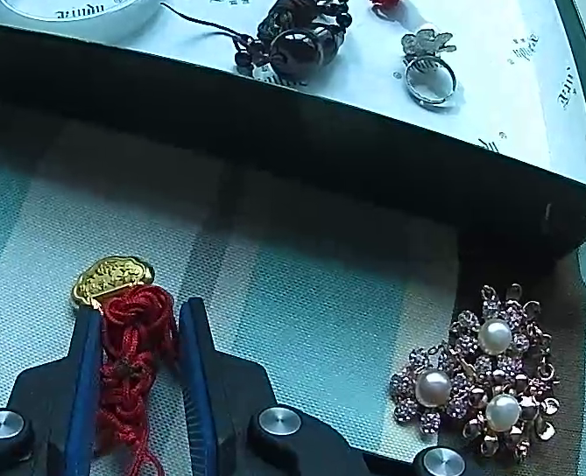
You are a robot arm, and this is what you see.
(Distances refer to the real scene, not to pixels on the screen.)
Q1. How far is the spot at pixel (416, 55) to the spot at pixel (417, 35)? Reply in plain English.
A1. The spot at pixel (417, 35) lies at a distance from the spot at pixel (416, 55) of about 0.3 in.

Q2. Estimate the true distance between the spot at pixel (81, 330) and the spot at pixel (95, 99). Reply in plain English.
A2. The direct distance between the spot at pixel (81, 330) and the spot at pixel (95, 99) works out to 2.9 in.

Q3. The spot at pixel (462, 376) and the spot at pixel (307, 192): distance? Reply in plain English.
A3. The distance separating the spot at pixel (462, 376) and the spot at pixel (307, 192) is roughly 2.7 in.

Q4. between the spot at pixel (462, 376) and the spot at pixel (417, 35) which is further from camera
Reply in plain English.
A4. Comparing the spot at pixel (417, 35) and the spot at pixel (462, 376), the more distant object is the spot at pixel (417, 35).

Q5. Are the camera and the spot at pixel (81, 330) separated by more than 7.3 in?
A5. no

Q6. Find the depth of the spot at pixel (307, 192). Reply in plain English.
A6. The spot at pixel (307, 192) is at a depth of 6.1 in.

